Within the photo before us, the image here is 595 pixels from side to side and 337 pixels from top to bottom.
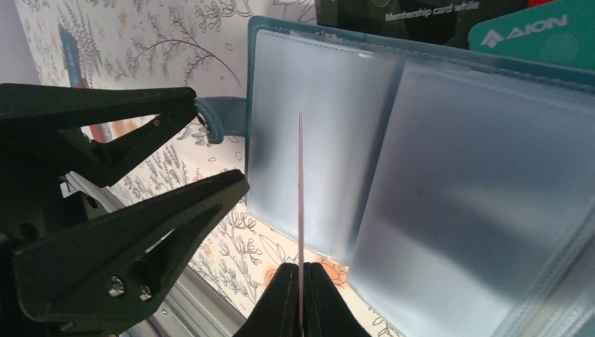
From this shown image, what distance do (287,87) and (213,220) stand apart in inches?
2.57

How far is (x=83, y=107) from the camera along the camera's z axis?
12.5 centimetres

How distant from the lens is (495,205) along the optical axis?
3.24 inches

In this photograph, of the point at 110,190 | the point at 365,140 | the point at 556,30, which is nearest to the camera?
the point at 556,30

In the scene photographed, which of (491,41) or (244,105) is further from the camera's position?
(244,105)

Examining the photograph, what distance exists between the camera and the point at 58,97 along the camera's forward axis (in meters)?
0.12

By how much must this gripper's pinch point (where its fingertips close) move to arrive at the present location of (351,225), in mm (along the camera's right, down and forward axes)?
(21, -11, 35)

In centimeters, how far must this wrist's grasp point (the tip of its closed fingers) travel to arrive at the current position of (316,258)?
7.7

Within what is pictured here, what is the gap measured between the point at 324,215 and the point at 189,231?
0.06 meters

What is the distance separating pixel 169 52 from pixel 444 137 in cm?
19.7

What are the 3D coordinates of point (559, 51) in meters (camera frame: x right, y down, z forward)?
(0.066, -0.030, 0.076)

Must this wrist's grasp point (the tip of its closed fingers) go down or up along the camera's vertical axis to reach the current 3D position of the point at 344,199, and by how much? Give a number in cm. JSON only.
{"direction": "up", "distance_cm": 2.2}

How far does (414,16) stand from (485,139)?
0.05 metres

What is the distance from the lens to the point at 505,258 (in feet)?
0.28

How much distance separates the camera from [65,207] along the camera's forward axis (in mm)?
142

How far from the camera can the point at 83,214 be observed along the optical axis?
144mm

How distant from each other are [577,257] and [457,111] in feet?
0.15

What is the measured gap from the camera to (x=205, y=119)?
0.418 ft

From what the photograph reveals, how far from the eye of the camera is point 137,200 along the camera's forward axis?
14.22 inches

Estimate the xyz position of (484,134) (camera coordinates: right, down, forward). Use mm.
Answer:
(50, -10, 80)

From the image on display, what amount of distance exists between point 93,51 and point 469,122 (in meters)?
0.36

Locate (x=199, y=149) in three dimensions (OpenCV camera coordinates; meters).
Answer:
(-0.074, -0.016, 0.223)

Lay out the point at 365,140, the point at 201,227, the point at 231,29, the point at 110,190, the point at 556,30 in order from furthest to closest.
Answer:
the point at 110,190
the point at 231,29
the point at 201,227
the point at 365,140
the point at 556,30

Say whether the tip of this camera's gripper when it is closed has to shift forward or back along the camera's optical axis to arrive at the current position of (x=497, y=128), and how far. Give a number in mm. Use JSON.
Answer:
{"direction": "back", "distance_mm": 17}

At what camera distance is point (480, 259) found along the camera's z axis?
0.290ft

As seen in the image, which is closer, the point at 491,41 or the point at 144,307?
the point at 491,41
